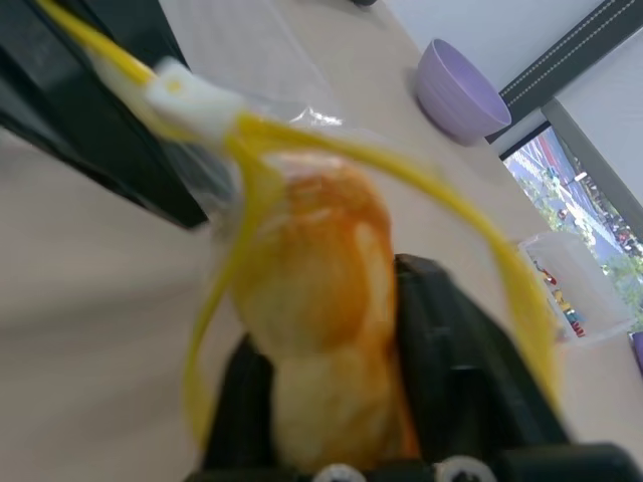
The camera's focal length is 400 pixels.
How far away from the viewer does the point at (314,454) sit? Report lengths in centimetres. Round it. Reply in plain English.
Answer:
The camera is separated from the point at (314,454) by 6 centimetres.
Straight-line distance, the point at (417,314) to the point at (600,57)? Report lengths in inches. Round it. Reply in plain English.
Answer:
The real-world distance between the point at (417,314) and the point at (600,57) is approximately 31 inches.
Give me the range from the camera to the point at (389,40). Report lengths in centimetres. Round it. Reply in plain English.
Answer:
The camera is separated from the point at (389,40) by 49 centimetres.
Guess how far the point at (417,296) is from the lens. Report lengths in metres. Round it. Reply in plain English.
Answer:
The point at (417,296) appears at a camera distance of 0.07 metres.
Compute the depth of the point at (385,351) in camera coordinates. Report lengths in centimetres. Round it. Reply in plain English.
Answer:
The point at (385,351) appears at a camera distance of 6 centimetres.
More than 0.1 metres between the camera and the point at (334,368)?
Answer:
no
